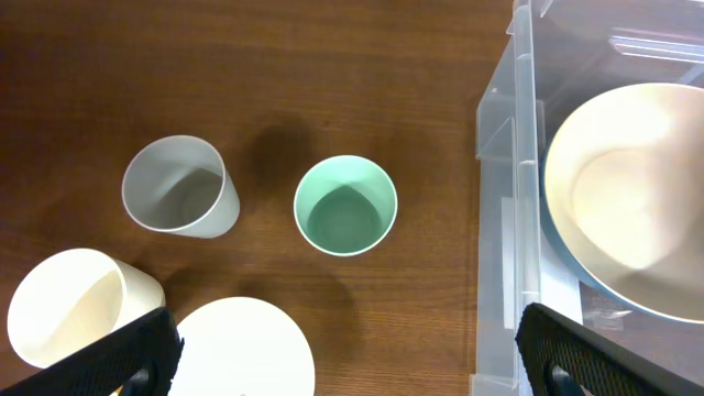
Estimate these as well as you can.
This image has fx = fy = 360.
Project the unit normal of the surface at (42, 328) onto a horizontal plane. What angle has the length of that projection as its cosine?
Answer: 3 degrees
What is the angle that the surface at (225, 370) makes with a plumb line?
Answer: 76 degrees
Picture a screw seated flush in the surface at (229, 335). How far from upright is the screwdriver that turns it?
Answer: 45 degrees
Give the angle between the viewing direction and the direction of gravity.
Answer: 18 degrees
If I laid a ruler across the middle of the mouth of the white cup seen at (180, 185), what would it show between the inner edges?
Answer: 0.072 m
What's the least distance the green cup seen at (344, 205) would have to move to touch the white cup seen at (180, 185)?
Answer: 0.049 m
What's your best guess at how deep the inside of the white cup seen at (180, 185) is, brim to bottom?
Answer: 0.079 m
